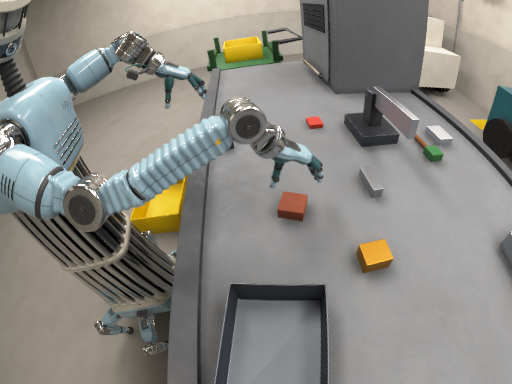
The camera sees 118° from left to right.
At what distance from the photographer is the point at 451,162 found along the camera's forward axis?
632 millimetres

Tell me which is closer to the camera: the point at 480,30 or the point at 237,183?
the point at 237,183

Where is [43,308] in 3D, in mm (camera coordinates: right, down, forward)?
(-1601, 878, 1236)

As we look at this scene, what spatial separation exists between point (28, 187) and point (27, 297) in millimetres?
1970

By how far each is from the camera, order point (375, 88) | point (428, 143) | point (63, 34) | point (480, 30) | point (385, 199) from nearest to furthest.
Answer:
point (385, 199) → point (375, 88) → point (428, 143) → point (480, 30) → point (63, 34)

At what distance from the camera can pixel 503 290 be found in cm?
32.2

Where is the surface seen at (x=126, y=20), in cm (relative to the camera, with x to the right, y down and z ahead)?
(-275.0, -364.1, 388.7)

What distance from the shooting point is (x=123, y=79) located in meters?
4.788

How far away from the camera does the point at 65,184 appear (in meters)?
0.363

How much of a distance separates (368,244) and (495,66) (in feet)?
13.653

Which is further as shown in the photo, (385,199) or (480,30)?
(480,30)

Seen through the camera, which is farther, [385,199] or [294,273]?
[385,199]

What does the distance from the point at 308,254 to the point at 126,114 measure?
3992mm

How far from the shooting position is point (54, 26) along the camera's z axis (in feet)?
11.383

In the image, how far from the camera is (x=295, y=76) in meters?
1.261

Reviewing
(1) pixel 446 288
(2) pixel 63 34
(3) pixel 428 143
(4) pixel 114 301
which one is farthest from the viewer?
(2) pixel 63 34

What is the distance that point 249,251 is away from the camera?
51.4 cm

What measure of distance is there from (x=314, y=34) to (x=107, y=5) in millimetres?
5275

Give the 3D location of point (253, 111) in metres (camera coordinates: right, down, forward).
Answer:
(-0.004, -0.124, 0.369)

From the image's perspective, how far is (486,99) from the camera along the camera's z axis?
2.480 meters

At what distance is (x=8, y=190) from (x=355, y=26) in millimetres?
1225

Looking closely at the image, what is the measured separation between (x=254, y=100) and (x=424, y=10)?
3.076 feet

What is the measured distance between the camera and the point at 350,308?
1.293 ft
